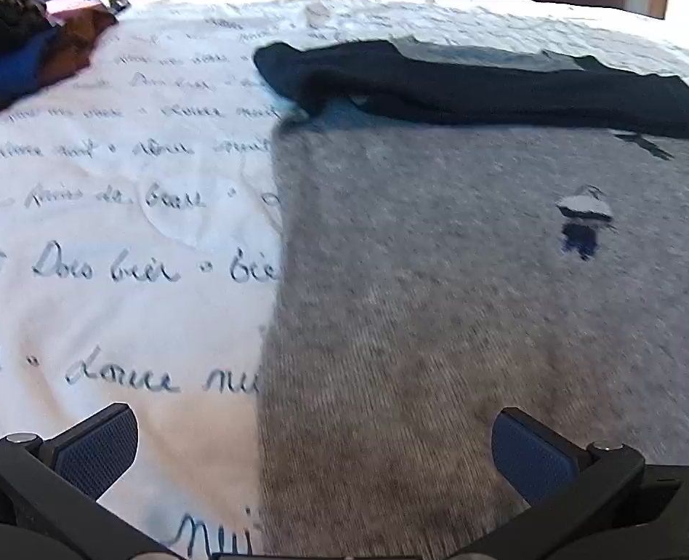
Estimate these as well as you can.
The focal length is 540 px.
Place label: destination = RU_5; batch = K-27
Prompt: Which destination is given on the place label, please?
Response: RU_5

Prompt: Could you work out the distance between the small grey knit sweater at [527, 305] and the spot at [270, 208]? [cm]
Response: 14.1cm.

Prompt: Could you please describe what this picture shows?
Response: A grey knitted garment with dark sleeves folded across it lies on a white cover printed with handwriting-style words, with the two jaws of a gripper at the bottom edge and some dark, blue and brown fabric in the top left corner.

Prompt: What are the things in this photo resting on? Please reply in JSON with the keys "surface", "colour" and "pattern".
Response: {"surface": "fabric cover, possibly on a bed", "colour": "white", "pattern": "dark handwriting-style words"}

Prompt: Report the depth value at the small grey knit sweater at [527, 305]. [cm]
Response: 23.1cm.

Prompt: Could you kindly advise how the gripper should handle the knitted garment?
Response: Grip gently and avoid snagging the knit.

